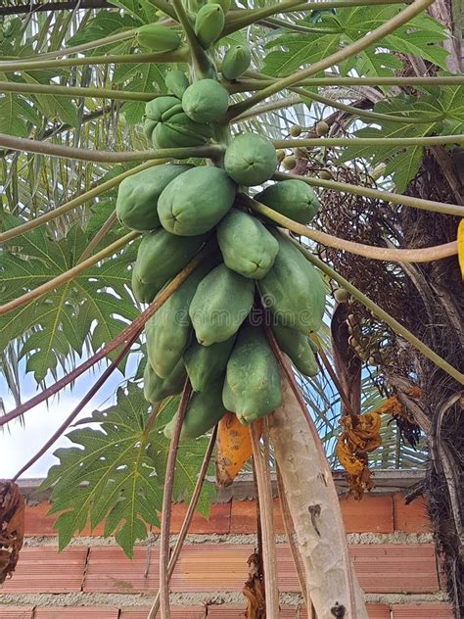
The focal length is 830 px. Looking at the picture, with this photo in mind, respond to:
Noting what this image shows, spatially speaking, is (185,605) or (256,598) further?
(185,605)

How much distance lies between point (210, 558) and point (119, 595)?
0.24 metres

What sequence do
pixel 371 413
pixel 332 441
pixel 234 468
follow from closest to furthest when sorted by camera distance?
pixel 234 468
pixel 371 413
pixel 332 441

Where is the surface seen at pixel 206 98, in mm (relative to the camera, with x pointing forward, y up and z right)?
(1196, 303, -37)

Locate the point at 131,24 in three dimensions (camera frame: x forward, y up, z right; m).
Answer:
(1.67, 0.57, -0.20)

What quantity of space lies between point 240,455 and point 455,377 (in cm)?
35

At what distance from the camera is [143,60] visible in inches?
54.0

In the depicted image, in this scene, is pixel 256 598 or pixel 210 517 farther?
pixel 210 517

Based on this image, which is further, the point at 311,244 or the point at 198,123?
the point at 311,244

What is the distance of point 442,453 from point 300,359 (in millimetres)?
489

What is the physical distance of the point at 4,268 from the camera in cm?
169

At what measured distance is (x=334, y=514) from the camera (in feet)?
3.42

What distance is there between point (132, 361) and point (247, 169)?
7.99 ft

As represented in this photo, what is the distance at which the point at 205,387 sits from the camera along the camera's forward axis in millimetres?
1167

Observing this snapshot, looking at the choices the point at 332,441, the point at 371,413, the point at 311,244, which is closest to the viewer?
the point at 371,413

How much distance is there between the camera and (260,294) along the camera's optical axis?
117cm

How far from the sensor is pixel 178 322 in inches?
45.4

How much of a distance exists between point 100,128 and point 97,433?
179 centimetres

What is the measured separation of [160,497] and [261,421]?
683 millimetres

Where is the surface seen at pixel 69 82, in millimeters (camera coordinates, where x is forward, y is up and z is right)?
(2805, 764, -549)

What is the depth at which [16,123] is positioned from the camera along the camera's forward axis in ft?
6.04

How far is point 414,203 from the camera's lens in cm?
111

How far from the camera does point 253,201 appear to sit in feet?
3.95
